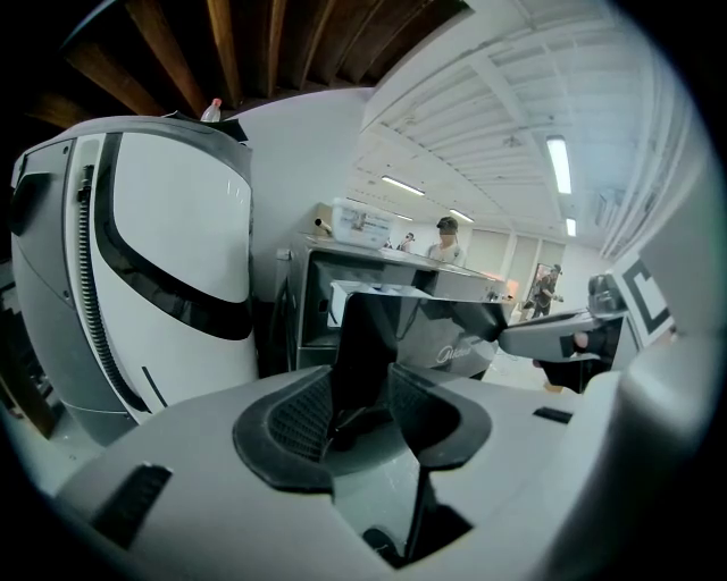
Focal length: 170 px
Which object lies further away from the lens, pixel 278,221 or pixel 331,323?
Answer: Pixel 278,221
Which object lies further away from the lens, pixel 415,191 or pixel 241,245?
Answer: Pixel 415,191
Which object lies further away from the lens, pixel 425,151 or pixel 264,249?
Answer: Pixel 425,151
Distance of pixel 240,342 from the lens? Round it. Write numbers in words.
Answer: Thirty-five centimetres
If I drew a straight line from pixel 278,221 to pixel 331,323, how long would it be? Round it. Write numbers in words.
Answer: One hundred thirty-six centimetres
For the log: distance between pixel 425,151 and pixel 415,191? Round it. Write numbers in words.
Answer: One hundred twenty-seven centimetres
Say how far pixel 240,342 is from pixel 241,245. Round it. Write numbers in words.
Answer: Twenty-three centimetres
